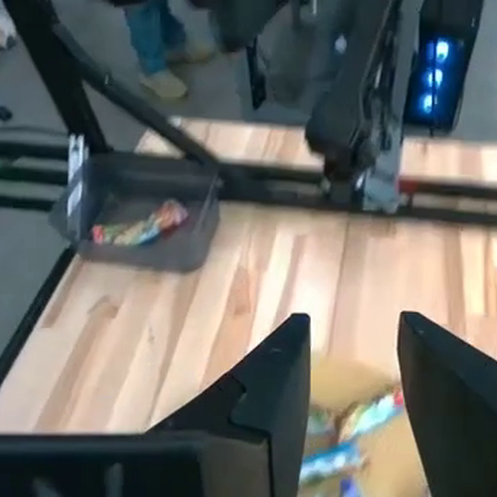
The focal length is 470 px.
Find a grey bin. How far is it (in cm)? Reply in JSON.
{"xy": [130, 182], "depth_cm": 69.5}
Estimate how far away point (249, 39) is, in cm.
23.2
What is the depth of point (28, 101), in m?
2.276
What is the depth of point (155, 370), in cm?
55.4
